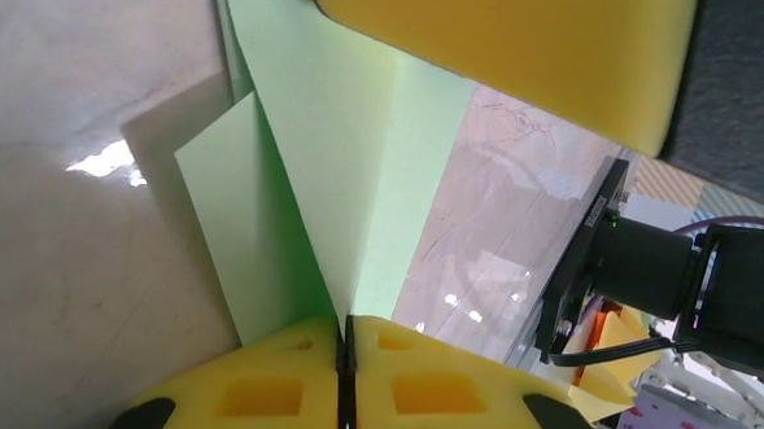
**How far apart are the fingertips and the paper near 232,167? No need to be exact. Tell me briefly.**
Around 2 inches to the paper near 232,167.

